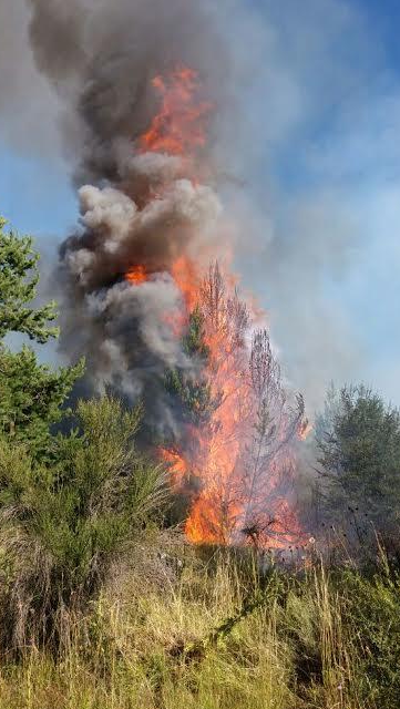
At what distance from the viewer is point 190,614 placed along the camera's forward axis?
4.61 metres

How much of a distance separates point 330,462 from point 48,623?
85.0 ft

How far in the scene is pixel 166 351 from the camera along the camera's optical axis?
93.0 ft

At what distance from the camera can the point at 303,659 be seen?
3.99 metres

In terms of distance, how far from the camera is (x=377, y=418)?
30.0m

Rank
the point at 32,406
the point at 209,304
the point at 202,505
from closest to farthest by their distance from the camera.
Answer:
the point at 32,406 → the point at 202,505 → the point at 209,304

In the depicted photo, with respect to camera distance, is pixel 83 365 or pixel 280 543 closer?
pixel 83 365

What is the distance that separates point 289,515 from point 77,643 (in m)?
22.4

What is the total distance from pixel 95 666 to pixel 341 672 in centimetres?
172

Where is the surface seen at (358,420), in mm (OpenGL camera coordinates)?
(9346, -3896, -29448)

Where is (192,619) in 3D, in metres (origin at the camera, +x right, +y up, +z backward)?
(-0.07, -2.39, -4.48)

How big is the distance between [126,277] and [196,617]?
2847cm

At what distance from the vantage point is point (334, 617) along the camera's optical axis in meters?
4.27

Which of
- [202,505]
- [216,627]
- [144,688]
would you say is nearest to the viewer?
[144,688]

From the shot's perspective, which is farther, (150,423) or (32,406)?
(150,423)

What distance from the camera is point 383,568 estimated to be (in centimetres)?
496

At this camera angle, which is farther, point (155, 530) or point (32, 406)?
point (32, 406)

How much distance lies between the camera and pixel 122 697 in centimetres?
313

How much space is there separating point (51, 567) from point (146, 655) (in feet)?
3.59

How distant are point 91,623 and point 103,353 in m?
26.7

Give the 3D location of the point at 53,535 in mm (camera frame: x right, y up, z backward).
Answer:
(-1269, -1573, -4318)

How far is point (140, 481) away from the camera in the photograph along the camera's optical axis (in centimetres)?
514

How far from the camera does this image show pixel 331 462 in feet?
93.7
